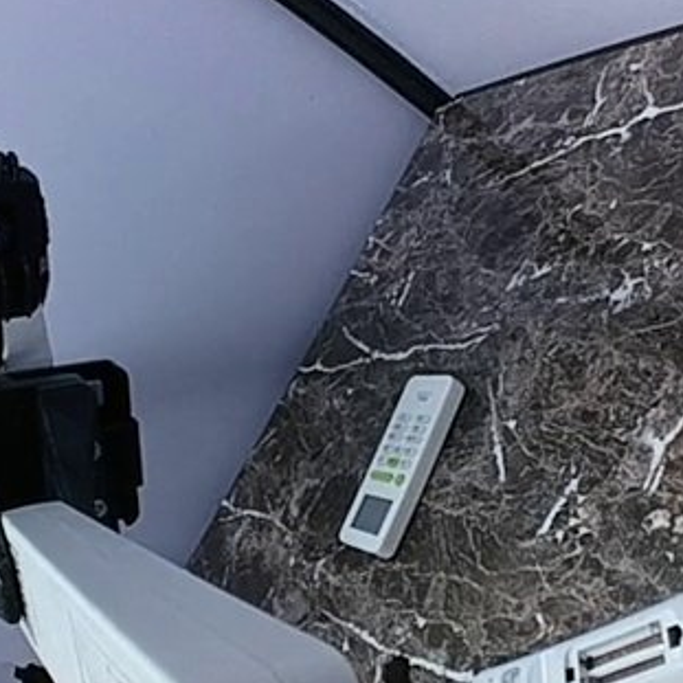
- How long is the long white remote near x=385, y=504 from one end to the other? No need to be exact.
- 14 cm
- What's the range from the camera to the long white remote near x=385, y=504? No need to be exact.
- 51 cm
